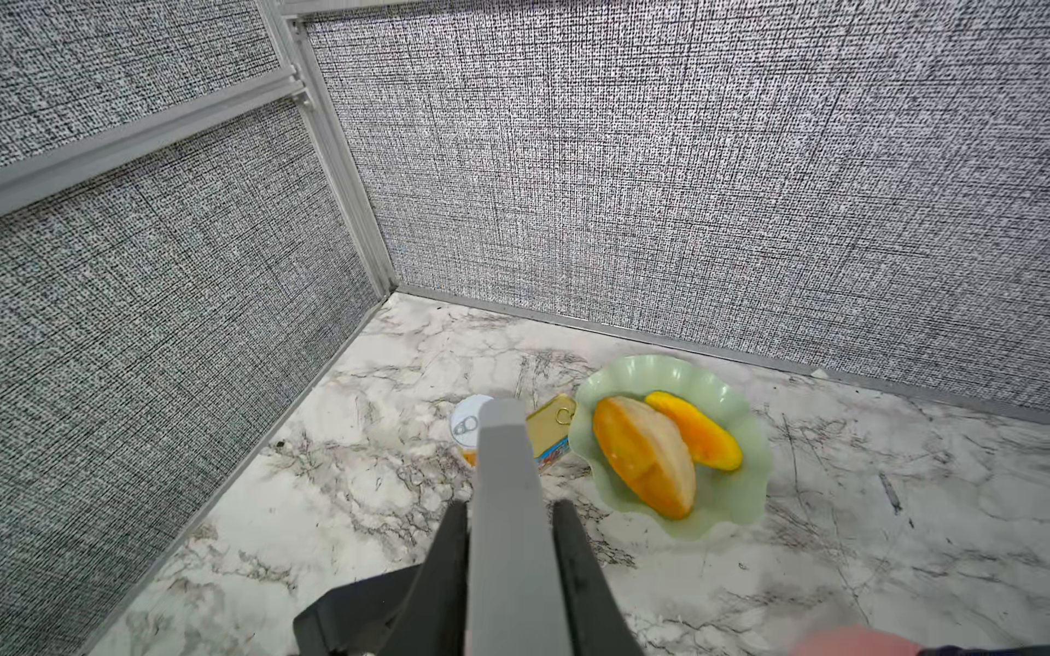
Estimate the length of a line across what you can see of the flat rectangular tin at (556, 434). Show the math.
Actual size ≈ 6.2 cm
Edge pixels: (538, 409), (567, 449)
Size in the image = √((567 − 538)² + (449 − 409)²) = 49 px
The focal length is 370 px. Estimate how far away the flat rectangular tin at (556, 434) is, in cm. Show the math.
Depth = focal length × actual size ÷ size in the image = 370 × 6.2 ÷ 49 = 46.8 cm
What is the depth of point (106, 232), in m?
0.412
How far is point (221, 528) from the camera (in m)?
0.483
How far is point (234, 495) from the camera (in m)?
0.513
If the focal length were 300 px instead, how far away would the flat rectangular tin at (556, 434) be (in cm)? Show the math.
Depth = focal length × actual size ÷ size in the image = 300 × 6.2 ÷ 49 = 38.0 cm
